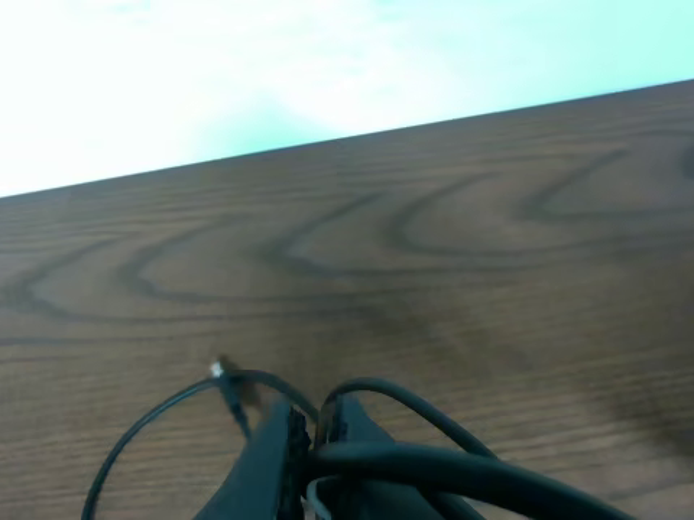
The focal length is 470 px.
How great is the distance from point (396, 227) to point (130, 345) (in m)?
0.209

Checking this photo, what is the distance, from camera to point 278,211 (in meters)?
0.369

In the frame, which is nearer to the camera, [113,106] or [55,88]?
[55,88]

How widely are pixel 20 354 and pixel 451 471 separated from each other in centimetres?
34.9

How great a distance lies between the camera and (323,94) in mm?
361

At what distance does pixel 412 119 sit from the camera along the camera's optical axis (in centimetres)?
40.4

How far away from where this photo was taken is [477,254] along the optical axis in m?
0.347

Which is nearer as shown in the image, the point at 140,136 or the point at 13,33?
the point at 13,33

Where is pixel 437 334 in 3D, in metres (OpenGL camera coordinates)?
(0.059, -0.049, -0.317)

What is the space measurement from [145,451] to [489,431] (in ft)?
0.688

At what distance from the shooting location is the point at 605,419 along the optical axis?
0.289m

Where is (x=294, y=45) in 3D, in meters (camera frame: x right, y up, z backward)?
(-0.037, 0.147, -0.319)

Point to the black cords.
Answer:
[502,484]

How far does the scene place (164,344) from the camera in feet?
1.032

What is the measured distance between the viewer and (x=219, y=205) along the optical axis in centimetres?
37.2

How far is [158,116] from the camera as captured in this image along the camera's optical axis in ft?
1.141

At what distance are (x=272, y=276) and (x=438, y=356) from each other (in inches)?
5.04

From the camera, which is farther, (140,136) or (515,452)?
(140,136)

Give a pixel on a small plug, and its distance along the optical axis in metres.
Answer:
[223, 371], 0.305 metres
